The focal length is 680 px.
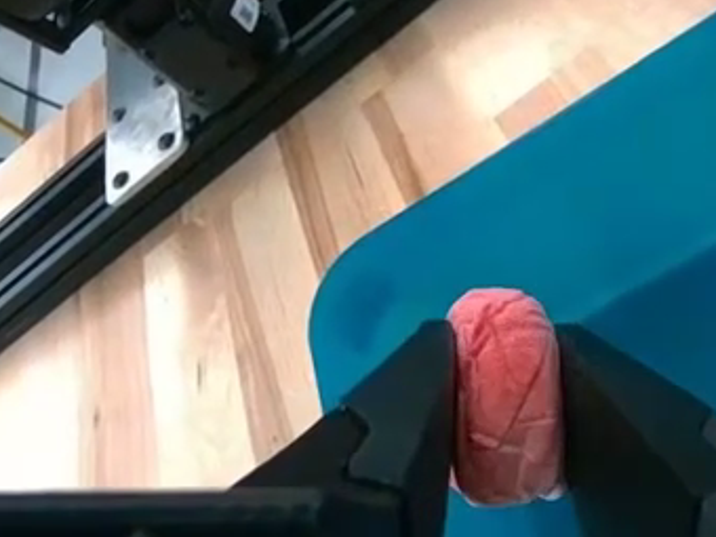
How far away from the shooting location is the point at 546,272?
0.18m

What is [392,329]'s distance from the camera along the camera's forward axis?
0.567ft

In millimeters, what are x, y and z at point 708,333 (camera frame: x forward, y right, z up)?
(166, 90, -17)

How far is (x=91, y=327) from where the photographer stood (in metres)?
0.35

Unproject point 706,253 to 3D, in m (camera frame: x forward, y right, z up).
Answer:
(0.175, 0.094, 0.004)

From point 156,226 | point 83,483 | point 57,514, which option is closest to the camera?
point 57,514

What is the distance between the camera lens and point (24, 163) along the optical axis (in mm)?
485

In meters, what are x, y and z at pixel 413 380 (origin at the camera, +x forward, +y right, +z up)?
(0.083, 0.007, -0.013)

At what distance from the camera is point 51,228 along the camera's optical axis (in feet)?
1.28

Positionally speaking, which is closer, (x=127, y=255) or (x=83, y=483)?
(x=83, y=483)

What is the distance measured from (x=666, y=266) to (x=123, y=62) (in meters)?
0.32

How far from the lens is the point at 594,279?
0.18 m

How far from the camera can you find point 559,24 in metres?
0.25

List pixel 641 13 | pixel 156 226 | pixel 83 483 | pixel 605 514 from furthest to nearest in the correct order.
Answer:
pixel 156 226, pixel 83 483, pixel 641 13, pixel 605 514

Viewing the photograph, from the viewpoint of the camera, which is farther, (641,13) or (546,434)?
(641,13)

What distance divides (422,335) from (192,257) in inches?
9.42

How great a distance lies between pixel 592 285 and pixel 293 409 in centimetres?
11.6

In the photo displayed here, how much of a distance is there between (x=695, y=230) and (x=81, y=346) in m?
0.29

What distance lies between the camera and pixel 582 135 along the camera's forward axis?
5.80 inches

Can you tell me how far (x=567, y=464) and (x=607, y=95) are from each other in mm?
83

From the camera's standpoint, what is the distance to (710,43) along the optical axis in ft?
0.44

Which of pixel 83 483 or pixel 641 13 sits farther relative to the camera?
pixel 83 483
